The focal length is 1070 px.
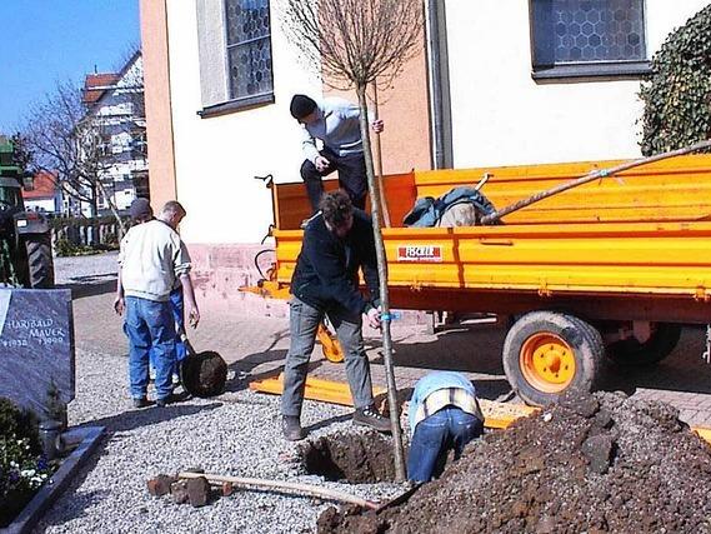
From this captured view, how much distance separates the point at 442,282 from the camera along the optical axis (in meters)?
7.40

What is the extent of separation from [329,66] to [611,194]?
248 cm

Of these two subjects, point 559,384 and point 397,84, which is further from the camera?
point 397,84

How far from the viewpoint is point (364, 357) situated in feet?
22.5

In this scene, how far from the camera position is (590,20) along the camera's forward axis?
1106cm

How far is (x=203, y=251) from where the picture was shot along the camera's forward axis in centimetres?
1310

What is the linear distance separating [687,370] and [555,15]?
176 inches

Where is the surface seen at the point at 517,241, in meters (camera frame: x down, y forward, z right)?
(-0.16, 7.02, 1.07)

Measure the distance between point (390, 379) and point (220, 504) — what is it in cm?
108

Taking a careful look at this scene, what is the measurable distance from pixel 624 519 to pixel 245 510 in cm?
200

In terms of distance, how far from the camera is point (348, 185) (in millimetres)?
8531

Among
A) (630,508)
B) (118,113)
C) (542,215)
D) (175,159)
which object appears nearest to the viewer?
(630,508)

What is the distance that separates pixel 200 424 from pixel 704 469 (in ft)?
12.6

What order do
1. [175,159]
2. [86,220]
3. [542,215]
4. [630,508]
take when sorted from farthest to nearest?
[86,220] > [175,159] > [542,215] > [630,508]

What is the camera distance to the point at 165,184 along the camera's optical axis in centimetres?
1398

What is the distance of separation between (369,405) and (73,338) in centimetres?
198

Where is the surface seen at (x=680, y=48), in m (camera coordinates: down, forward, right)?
(-2.06, 10.05, 3.06)

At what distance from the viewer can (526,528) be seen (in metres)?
4.10

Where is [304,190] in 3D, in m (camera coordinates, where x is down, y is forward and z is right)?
(-0.66, 9.19, -0.44)

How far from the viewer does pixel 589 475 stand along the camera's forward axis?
4259 millimetres

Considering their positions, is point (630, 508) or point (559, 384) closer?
point (630, 508)

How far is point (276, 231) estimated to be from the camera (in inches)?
332
